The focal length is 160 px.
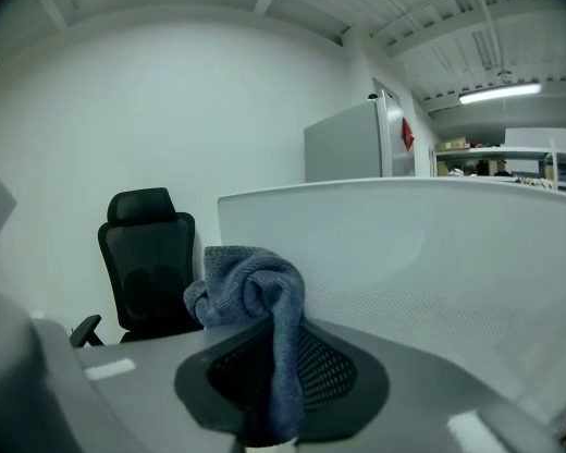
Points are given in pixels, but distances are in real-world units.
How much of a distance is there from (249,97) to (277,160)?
465 mm

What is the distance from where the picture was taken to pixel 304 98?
1073 millimetres

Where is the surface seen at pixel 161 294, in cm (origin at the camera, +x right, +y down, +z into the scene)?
(-63.8, 34.5, 70.8)

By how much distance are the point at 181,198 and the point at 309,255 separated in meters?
0.960

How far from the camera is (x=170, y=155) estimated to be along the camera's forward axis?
0.789 meters

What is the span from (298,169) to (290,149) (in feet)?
0.485

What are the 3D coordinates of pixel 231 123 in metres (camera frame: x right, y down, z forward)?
(-0.318, -0.631, 0.902)

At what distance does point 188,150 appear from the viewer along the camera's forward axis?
32.60 inches

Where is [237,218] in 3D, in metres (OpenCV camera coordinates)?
(-0.039, -0.007, 0.138)

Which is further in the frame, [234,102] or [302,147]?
[302,147]

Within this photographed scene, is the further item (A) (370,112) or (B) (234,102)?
(B) (234,102)

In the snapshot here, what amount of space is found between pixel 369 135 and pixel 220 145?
806mm

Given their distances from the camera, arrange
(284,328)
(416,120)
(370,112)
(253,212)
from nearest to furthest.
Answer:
1. (284,328)
2. (253,212)
3. (370,112)
4. (416,120)

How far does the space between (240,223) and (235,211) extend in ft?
0.038

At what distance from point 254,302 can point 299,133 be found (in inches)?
48.50

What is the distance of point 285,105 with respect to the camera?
102.3cm

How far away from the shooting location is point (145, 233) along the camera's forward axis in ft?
2.305

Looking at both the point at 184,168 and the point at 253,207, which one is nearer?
the point at 253,207

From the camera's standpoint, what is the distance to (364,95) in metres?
1.160

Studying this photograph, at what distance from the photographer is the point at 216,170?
0.905 metres

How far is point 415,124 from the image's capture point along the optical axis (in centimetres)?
142.5

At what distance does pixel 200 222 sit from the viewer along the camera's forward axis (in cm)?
90.3

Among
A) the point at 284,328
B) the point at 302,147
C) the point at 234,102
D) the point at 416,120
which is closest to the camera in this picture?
the point at 284,328
